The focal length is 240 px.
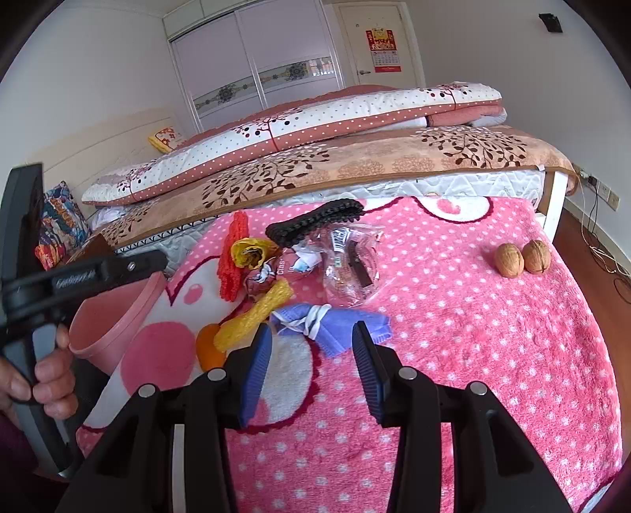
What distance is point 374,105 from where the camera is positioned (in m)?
0.602

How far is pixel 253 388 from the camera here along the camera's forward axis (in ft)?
0.272

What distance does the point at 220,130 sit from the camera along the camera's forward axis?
1451mm

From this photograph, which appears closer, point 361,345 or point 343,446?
point 361,345

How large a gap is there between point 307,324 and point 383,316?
56mm

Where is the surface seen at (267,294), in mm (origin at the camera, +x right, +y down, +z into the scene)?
(-36, 20, 186)

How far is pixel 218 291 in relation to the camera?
0.277 meters

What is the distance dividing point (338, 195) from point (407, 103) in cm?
41.0

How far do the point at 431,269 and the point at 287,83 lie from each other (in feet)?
8.902

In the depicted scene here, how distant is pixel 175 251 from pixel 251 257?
565 mm

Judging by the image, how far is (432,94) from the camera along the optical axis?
554mm

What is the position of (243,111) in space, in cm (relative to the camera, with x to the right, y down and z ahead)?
(-79.2, -175.8, 224.6)

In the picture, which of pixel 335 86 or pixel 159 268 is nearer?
pixel 159 268

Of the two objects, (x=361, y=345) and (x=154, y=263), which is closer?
(x=361, y=345)

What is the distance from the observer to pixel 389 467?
0.105m

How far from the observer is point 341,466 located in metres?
0.113

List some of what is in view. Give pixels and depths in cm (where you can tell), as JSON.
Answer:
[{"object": "blue mask", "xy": [335, 322], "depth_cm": 16.9}, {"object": "fleecy blanket", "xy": [472, 315], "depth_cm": 17.3}, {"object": "orange peel", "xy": [208, 349], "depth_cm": 19.7}, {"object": "crumpled yellow wrapper", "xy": [253, 253], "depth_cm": 20.7}, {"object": "black foam net", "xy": [315, 220]}, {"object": "long yellow foam net", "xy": [256, 317]}]

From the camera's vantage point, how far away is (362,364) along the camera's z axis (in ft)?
0.322
